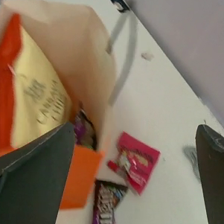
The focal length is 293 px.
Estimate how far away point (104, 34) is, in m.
0.388
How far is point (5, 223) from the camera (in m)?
0.080
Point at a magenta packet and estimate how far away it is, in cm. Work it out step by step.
Position in the image: (137, 162)
Edges: (117, 154), (151, 174)
Apparent size = sqrt((151 - 117)**2 + (174 - 154)**2) = 39 px
Physical size ~ 7.5 cm
Distance from the camera = focal length * physical size / apparent size = 293 * 7.5 / 39 = 56.3 cm
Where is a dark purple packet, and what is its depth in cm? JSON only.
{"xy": [85, 129], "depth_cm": 42.5}
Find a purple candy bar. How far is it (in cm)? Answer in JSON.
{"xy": [103, 211], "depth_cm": 47.2}
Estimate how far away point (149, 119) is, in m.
0.635
